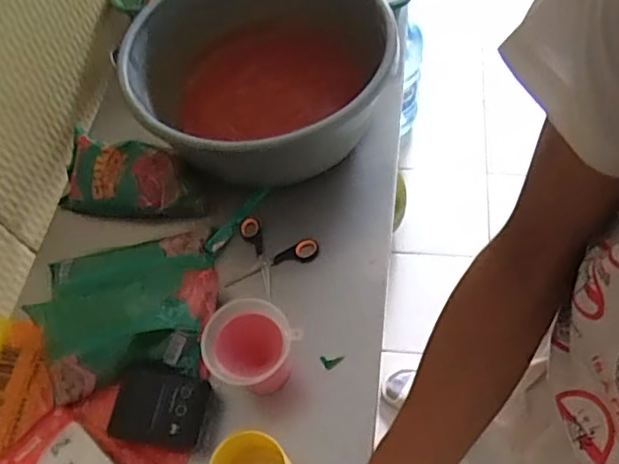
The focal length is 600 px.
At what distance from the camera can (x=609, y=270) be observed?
1.175 feet

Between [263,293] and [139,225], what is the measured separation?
24.3 cm

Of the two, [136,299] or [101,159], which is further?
[101,159]

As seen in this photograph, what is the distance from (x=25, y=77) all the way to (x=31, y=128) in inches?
3.02

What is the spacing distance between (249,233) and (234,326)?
0.690 ft

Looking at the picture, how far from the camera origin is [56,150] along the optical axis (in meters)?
0.998

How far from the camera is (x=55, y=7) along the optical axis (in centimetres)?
99.0

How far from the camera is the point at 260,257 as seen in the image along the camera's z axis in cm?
83.4

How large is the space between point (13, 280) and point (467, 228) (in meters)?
1.396

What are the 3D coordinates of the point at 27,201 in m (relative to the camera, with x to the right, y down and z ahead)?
(-0.437, -0.047, 0.951)

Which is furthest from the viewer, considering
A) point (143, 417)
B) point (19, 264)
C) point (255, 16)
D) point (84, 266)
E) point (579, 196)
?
point (255, 16)

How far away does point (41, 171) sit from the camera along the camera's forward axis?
972 millimetres

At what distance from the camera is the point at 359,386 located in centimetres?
73.3

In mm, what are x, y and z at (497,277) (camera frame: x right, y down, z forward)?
(144, 35, 454)

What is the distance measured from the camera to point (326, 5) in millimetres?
1078

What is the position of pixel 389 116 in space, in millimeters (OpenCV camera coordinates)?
(119, -171, 882)

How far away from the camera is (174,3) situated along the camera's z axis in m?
0.960

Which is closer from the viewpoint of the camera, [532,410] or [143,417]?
[532,410]

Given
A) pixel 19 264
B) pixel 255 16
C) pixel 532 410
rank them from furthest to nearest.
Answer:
pixel 255 16
pixel 19 264
pixel 532 410

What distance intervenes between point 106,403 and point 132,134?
1.936 ft

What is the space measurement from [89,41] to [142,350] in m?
0.590

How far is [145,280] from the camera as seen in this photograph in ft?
2.563

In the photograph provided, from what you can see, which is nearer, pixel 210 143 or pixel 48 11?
pixel 210 143
